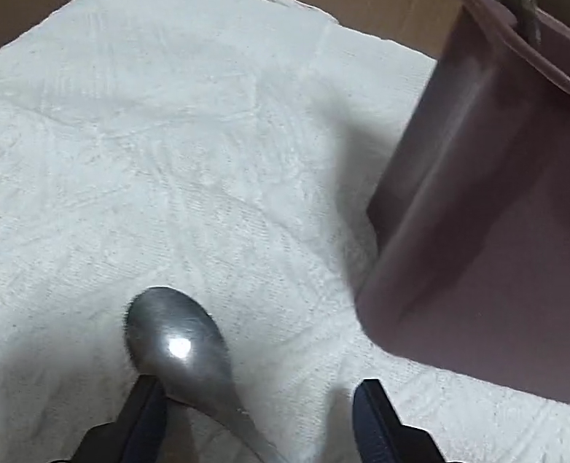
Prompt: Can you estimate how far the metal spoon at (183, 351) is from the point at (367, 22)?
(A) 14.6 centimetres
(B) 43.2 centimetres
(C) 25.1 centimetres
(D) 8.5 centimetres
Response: (C)

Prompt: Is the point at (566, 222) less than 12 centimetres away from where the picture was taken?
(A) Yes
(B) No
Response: (A)

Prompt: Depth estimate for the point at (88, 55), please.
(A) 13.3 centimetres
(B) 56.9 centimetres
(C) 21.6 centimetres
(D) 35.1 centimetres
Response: (C)

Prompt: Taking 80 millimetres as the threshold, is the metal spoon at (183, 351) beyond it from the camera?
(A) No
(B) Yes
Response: (B)

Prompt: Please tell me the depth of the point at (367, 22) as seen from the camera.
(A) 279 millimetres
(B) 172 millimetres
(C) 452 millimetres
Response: (A)

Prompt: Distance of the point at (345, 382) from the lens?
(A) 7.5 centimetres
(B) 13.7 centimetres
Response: (B)

